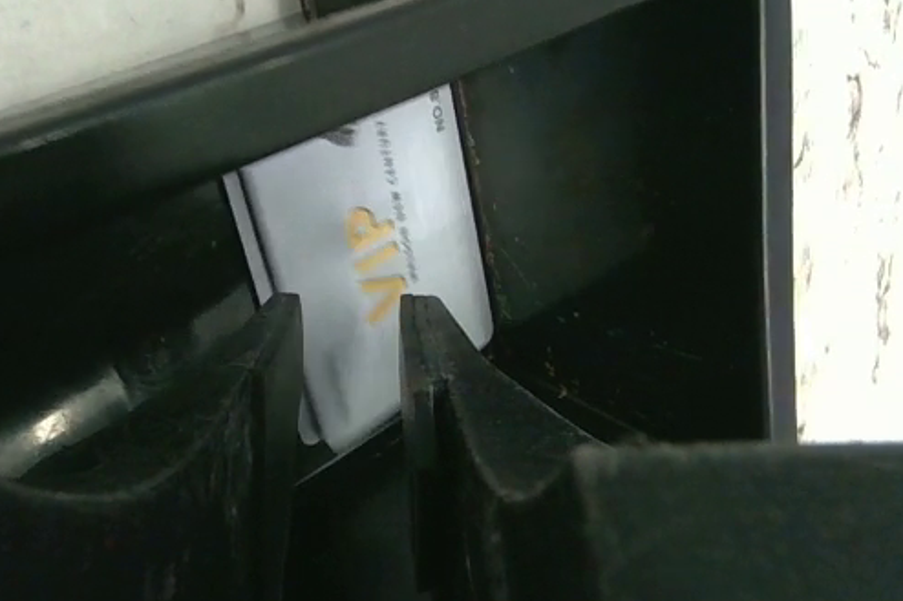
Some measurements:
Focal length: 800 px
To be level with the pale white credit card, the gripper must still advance 1.0 inches.
